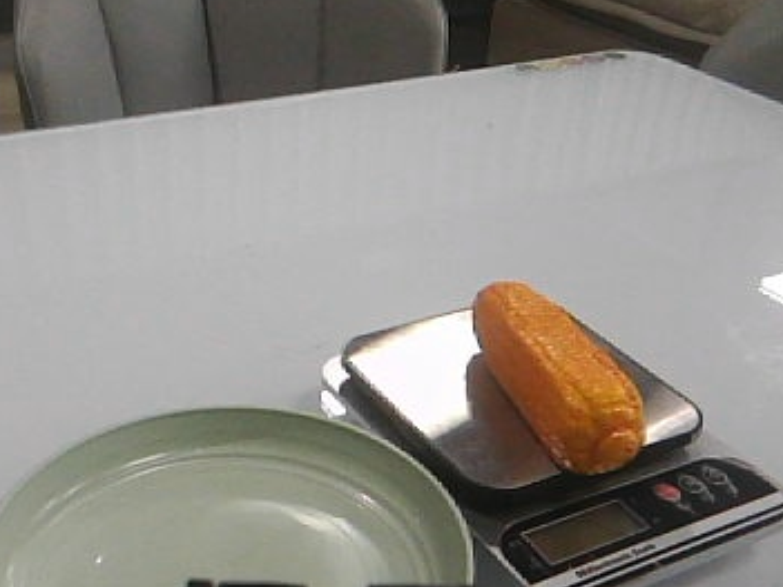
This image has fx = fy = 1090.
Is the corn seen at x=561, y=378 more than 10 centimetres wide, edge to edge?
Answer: no
